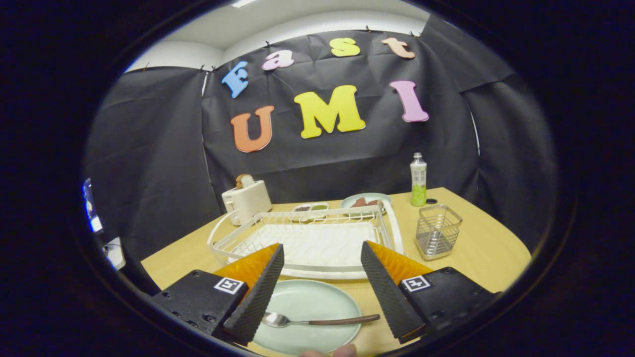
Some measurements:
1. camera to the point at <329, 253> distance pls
approx. 348 millimetres
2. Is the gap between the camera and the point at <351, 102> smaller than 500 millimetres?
no
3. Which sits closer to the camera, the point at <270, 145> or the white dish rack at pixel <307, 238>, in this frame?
the white dish rack at pixel <307, 238>
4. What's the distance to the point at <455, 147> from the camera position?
approx. 650 millimetres
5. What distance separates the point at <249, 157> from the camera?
approx. 909 millimetres
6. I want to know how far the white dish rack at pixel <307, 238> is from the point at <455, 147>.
approx. 929 millimetres
